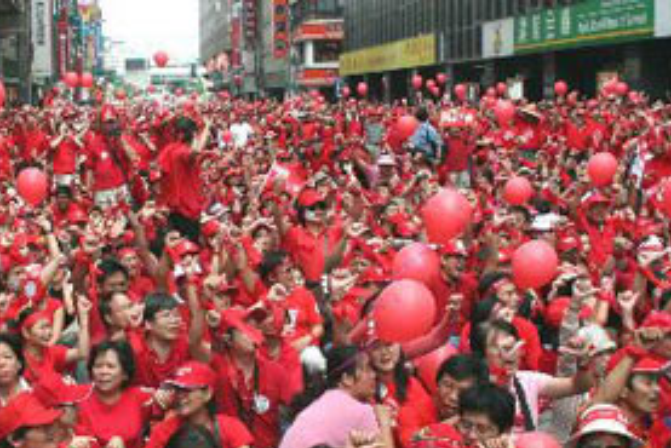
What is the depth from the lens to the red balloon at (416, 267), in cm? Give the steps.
Opposite edges: (392, 264), (440, 264)
True span parallel to the image plane ≈ 28.8 cm
Span in the image = 440 - 392 = 48 px
Focal length ≈ 1290 px
Depth = focal length · true span / span in the image = 1290 · 28.8 / 48 = 774.0 cm
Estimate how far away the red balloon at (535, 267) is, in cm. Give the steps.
Opposite edges: (535, 239), (535, 289)
True span parallel to the image plane ≈ 28.4 cm
Span in the image = 289 - 239 = 50 px
Depth = focal length · true span / span in the image = 1290 · 28.4 / 50 = 732.7 cm
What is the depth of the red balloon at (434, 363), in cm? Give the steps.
Opposite edges: (453, 346), (426, 388)
True span parallel to the image plane ≈ 24.7 cm
Span in the image = √((453 - 426)² + (388 - 346)²) = 50 px
Depth = focal length · true span / span in the image = 1290 · 24.7 / 50 = 637.3 cm
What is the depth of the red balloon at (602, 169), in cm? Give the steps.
Opposite edges: (601, 152), (601, 187)
True span parallel to the image plane ≈ 29.1 cm
Span in the image = 187 - 152 = 35 px
Depth = focal length · true span / span in the image = 1290 · 29.1 / 35 = 1072.5 cm
